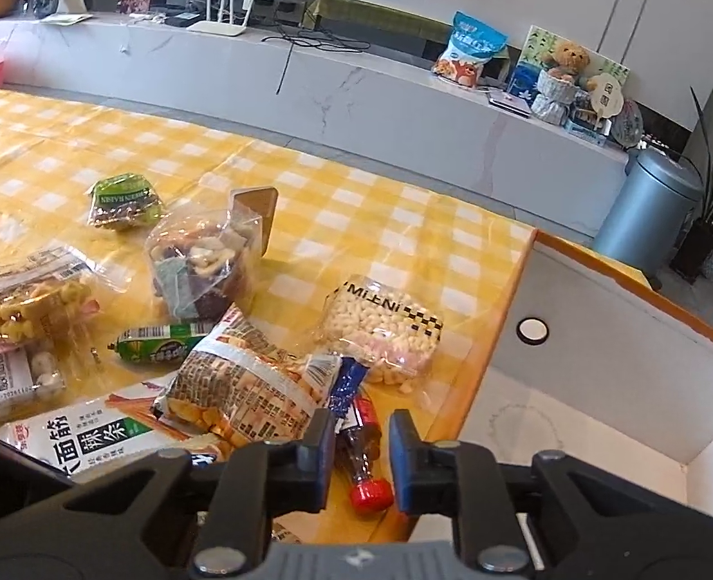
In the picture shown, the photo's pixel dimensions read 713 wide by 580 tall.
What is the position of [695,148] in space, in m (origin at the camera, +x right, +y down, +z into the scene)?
(1.324, -0.569, 1.492)

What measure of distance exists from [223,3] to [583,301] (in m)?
1.76

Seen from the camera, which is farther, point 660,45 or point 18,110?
point 660,45

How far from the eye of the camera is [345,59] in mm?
1459

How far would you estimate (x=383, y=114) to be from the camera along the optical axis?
1500 millimetres

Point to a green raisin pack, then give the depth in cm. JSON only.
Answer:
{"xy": [123, 201], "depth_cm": 37.0}

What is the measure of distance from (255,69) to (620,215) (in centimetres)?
127.9

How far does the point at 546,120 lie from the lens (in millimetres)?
1469

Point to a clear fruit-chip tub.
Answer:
(206, 265)

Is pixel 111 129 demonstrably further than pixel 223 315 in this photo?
Yes

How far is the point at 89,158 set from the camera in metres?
0.46

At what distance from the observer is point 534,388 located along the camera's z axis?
340mm

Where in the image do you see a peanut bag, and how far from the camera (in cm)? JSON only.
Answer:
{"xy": [384, 323], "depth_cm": 33.4}

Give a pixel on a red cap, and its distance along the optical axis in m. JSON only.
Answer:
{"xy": [367, 494], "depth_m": 0.231}

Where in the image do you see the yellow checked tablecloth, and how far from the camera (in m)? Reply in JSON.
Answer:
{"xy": [48, 156], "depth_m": 0.453}

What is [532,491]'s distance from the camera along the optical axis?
8.5 cm

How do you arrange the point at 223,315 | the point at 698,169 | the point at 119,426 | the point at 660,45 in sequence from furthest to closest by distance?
the point at 698,169, the point at 660,45, the point at 223,315, the point at 119,426

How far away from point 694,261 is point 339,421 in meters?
1.83

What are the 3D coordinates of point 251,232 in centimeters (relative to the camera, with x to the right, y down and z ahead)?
(-7.0, -3.8, 31.7)

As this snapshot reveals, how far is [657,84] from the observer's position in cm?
141.3

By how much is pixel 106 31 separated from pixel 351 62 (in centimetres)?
95.9

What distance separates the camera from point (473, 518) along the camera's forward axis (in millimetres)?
67
